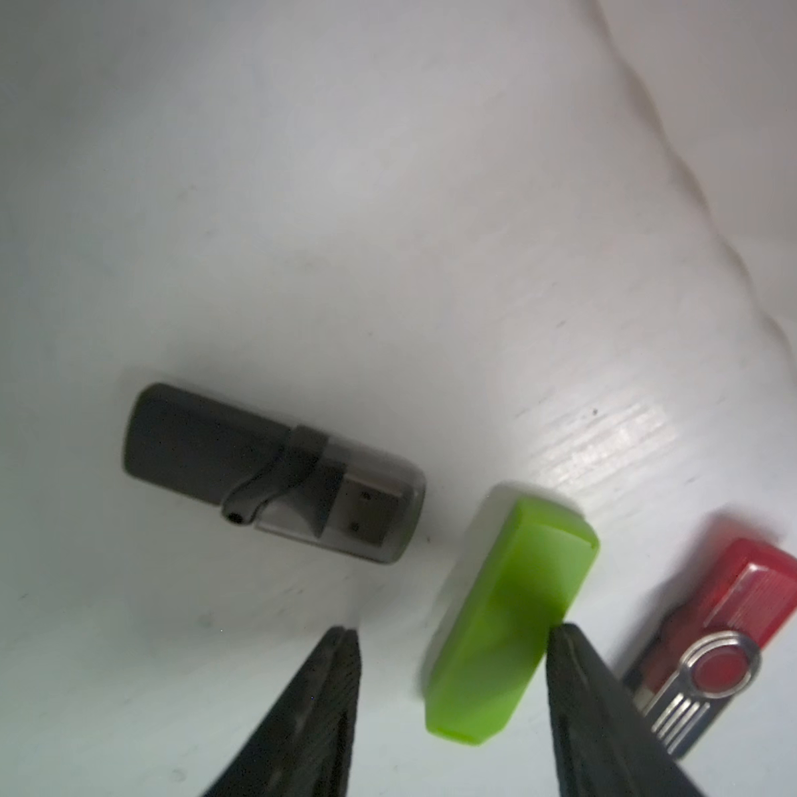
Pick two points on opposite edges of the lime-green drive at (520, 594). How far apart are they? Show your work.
Real span ≈ 5.9 cm
Opposite edges: (446, 737), (566, 509)
Span in pixels = √((566 - 446)² + (737 - 509)²) = 258 px
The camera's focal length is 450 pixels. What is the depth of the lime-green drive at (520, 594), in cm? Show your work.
Depth = focal length · real span / span in pixels = 450 · 5.9 / 258 = 10.3 cm
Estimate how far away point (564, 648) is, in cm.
8.5
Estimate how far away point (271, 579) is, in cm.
9.8
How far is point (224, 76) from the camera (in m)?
0.070
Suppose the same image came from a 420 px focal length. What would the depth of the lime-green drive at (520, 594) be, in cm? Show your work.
Depth = focal length · real span / span in pixels = 420 · 5.9 / 258 = 9.6 cm
